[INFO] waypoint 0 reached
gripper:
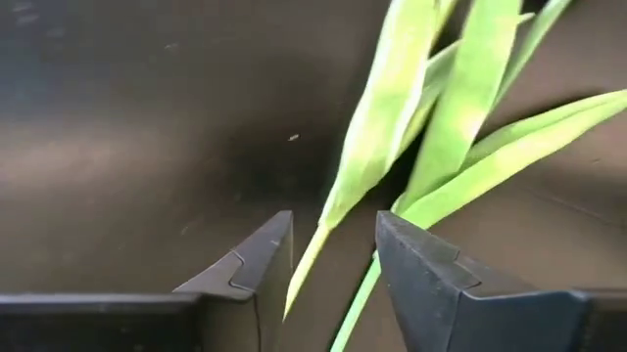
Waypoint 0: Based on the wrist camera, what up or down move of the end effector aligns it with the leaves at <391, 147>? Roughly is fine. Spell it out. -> Three centimetres up.
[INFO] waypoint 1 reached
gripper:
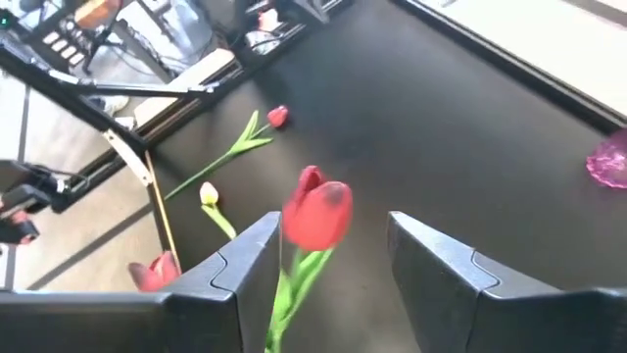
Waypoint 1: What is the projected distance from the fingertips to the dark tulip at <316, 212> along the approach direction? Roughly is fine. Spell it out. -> Six centimetres.
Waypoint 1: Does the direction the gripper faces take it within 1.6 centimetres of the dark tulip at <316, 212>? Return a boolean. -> False
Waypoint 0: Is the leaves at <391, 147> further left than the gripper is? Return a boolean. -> False
